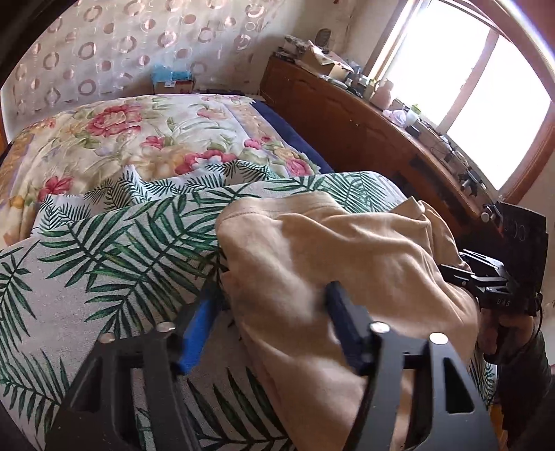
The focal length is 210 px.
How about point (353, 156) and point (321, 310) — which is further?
point (353, 156)

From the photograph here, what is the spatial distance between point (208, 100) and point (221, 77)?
0.780m

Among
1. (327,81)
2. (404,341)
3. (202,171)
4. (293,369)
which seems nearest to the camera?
(404,341)

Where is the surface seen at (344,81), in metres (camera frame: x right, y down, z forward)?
(0.533, -1.108, 1.213)

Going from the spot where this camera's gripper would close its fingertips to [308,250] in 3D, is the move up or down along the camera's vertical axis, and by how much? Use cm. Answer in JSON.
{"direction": "up", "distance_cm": 2.4}

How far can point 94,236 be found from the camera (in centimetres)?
11.1

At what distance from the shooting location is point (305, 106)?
1363mm

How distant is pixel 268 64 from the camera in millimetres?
1459

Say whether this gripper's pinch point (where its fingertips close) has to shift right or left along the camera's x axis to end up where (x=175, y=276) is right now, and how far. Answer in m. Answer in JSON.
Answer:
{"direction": "left", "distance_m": 0.058}

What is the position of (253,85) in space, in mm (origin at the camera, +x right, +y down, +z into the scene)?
(-163, -1321, 1584)

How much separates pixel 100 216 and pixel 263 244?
124mm

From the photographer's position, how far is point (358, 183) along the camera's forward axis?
0.850 ft

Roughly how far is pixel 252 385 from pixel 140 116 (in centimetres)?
93.7

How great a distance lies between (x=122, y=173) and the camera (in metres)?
0.386

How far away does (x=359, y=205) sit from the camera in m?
0.229

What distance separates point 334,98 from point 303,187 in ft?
4.320

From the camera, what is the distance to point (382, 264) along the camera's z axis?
0.408 ft

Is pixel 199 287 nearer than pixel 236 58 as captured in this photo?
Yes

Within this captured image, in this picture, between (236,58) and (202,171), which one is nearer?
(202,171)

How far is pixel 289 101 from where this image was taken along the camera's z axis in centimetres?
145.9

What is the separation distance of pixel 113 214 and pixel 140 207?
22 mm

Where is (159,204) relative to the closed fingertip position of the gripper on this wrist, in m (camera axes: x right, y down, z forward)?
(-0.084, -0.057, 0.014)

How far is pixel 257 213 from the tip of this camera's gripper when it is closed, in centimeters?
4.8

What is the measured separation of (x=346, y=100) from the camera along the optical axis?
1.105 m

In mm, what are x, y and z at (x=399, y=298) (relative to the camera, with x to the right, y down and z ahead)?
(82, 42, 116)

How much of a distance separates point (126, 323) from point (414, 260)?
0.620 ft

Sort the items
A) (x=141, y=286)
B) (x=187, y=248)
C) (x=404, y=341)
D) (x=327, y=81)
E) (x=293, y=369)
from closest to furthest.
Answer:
(x=404, y=341)
(x=293, y=369)
(x=141, y=286)
(x=187, y=248)
(x=327, y=81)
